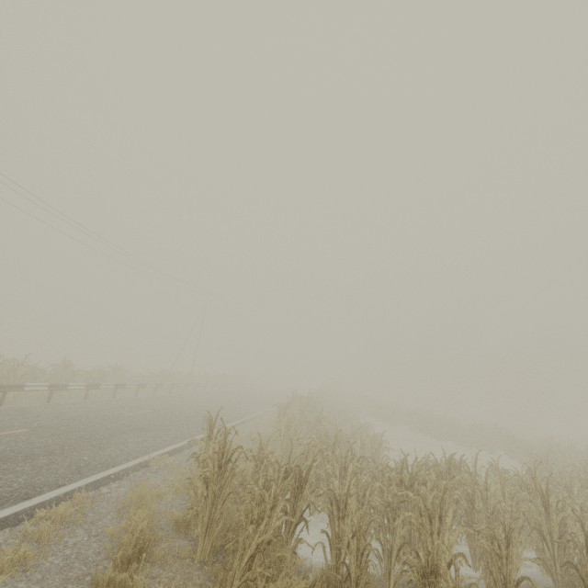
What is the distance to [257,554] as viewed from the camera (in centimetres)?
413

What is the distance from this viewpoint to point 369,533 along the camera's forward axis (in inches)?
233

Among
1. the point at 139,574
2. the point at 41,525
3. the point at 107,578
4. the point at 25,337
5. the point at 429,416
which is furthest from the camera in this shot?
the point at 25,337

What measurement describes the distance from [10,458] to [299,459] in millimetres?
6387

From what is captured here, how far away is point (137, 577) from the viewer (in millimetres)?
3748

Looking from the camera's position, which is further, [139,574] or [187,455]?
[187,455]

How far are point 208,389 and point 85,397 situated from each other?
1857 centimetres

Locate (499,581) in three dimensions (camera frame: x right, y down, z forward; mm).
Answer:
(2977, 4162, 4262)

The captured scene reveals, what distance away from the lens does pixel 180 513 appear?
5258 millimetres

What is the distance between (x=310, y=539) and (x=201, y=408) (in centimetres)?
1226

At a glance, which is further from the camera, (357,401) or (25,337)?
(25,337)

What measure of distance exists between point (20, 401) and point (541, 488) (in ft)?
61.3

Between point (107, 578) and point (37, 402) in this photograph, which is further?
point (37, 402)

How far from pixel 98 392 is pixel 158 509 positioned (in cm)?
1514

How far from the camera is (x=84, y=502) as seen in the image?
5562mm

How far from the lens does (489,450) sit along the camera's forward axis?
65.5 feet

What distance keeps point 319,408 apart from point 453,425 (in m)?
10.8

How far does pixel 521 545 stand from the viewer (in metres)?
7.08

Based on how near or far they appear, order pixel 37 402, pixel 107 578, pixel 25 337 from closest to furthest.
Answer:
pixel 107 578 → pixel 37 402 → pixel 25 337

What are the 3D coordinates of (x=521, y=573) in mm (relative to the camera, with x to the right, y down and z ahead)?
(4683, 5761, 6055)
